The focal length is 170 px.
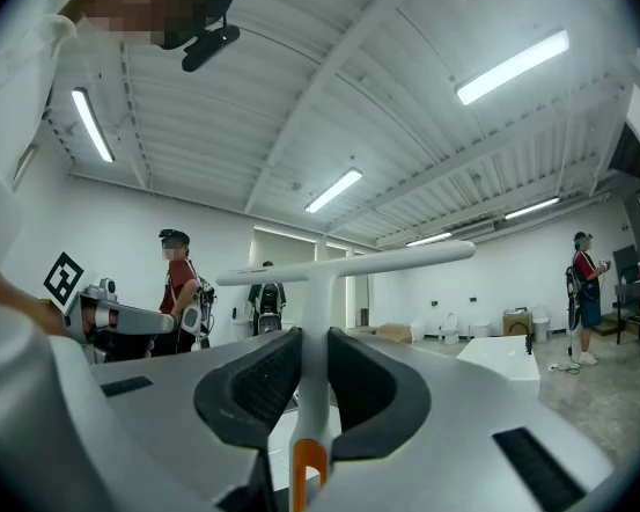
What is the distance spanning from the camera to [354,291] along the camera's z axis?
15.799 ft

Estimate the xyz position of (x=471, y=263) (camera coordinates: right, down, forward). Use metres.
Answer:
(3.839, 0.251, 3.685)

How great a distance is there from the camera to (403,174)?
7.680 ft

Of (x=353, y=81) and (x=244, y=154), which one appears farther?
(x=244, y=154)

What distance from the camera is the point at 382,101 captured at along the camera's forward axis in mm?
1299

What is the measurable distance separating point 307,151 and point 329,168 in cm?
43.8

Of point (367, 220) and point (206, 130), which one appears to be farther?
point (367, 220)

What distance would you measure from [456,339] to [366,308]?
8.670 feet

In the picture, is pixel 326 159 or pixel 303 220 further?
pixel 303 220

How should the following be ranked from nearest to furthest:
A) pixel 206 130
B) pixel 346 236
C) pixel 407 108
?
pixel 407 108
pixel 206 130
pixel 346 236

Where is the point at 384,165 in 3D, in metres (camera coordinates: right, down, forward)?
(0.922, -1.259, 2.191)

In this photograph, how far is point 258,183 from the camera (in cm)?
237.8

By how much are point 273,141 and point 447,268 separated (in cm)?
503.1

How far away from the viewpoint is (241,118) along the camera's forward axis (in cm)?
147.8

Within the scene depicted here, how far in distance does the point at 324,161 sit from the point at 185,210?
105.76 inches

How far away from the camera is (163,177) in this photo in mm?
2242

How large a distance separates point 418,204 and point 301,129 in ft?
8.51

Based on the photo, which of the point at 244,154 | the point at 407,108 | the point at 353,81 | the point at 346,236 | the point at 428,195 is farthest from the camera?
the point at 346,236

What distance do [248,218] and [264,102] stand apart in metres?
2.42

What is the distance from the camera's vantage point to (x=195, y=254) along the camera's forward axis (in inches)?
107.57

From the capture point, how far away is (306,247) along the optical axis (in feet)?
13.90

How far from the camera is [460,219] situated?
318.4cm

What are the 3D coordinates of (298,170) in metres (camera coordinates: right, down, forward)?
(-0.318, -1.249, 2.374)
